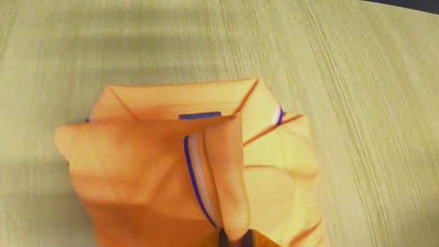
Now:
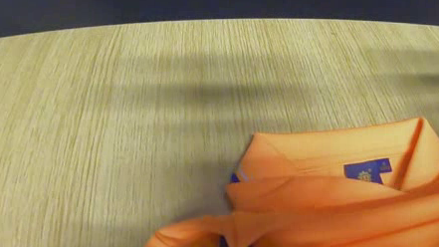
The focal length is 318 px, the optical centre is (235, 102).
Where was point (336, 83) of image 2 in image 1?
[185, 43]
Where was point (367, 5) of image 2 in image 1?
out of view
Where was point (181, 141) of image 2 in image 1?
[48, 91]
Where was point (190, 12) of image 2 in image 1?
out of view
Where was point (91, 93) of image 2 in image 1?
out of view
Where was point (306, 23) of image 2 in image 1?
out of view
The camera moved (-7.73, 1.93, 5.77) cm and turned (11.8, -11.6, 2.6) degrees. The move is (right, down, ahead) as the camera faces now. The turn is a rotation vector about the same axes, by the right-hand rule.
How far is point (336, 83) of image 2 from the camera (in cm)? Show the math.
Match in image 1: (185, 43)
Lens distortion: too large to triangulate
Estimated depth ~ 27.4 cm
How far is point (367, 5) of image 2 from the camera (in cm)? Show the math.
Match in image 1: out of view, so can't triangulate
Estimated depth ~ 30.7 cm
